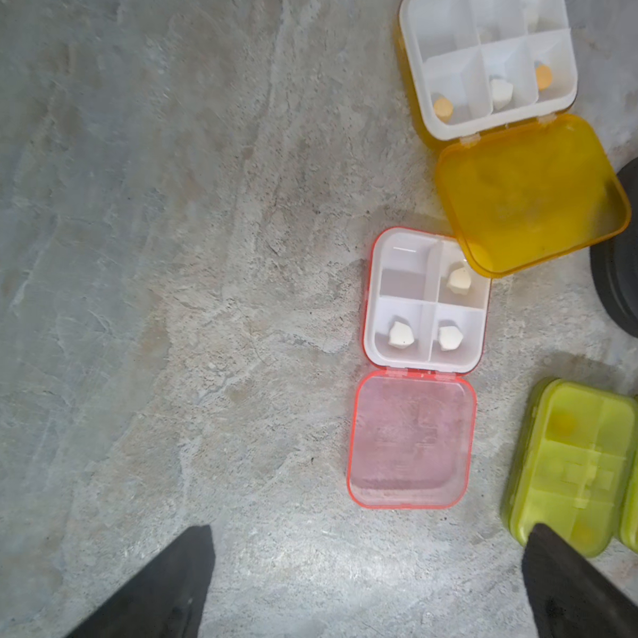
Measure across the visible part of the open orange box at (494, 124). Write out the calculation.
Actual size ≈ 8.2 cm
Edges: (429, 146), (573, 99)
Apparent size = √((573 − 429)² + (146 − 99)²) = 151 px
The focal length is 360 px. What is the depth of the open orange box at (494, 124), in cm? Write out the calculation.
Depth = focal length × actual size / apparent size = 360 × 8.2 / 151 = 19.5 cm
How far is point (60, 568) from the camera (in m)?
0.17
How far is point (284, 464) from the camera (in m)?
0.19
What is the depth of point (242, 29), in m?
0.17
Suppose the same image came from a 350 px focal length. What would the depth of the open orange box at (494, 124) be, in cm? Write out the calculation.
Depth = focal length × actual size / apparent size = 350 × 8.2 / 151 = 19.0 cm
